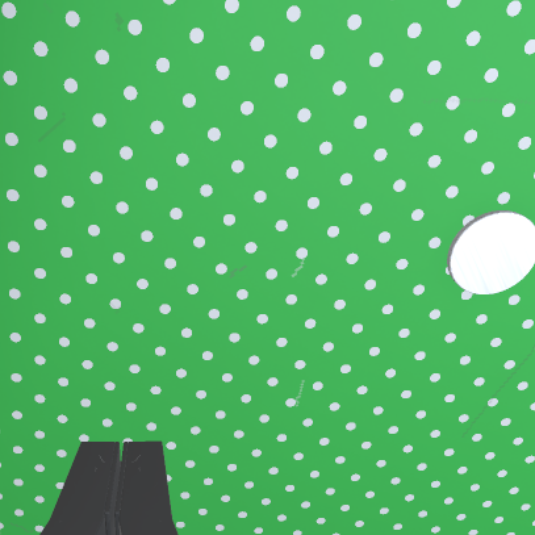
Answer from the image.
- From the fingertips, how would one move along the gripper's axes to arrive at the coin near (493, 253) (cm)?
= right 8.9, up 2.7, forward 5.1
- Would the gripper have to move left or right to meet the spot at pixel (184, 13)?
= right
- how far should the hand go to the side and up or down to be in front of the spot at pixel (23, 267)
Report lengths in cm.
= left 2.9, up 2.3
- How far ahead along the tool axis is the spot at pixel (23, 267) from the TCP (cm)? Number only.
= 5.3
